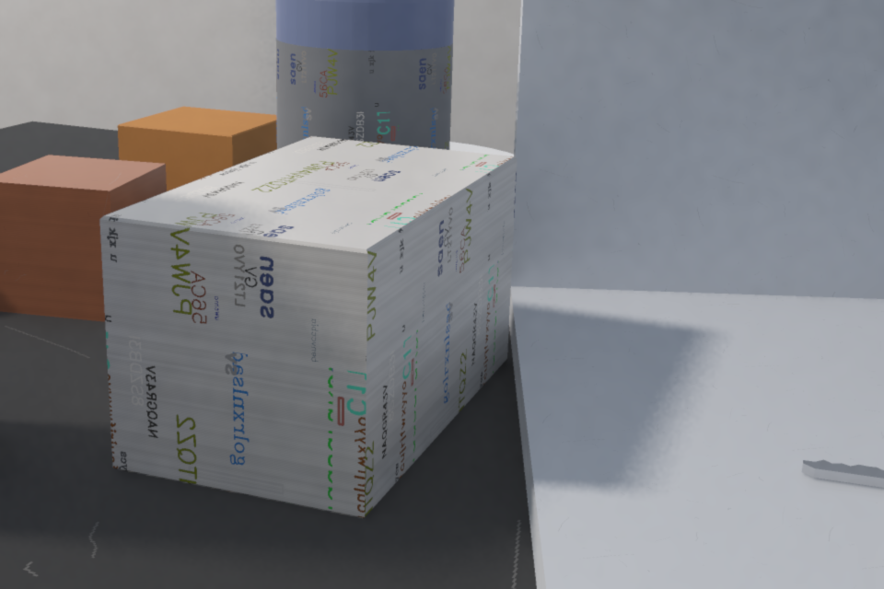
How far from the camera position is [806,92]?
452mm

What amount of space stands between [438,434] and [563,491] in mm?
71

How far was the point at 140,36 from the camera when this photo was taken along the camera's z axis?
8.677ft

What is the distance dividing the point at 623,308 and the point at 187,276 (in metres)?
0.186

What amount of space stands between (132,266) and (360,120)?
0.496 feet

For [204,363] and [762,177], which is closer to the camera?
[204,363]

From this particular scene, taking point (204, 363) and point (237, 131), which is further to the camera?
point (237, 131)

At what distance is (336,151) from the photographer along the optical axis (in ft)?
1.362

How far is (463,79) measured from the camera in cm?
271.4

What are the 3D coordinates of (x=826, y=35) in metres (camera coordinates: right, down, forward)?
(0.135, -0.091, 0.446)

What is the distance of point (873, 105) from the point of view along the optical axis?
45.3cm

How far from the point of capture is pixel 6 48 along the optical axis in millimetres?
2636

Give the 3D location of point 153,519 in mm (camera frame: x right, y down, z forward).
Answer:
(-73, 57, 321)

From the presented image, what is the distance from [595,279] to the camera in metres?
0.474

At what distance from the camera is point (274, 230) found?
317 mm

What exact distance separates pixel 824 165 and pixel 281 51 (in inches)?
8.00

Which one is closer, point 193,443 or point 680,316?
point 193,443
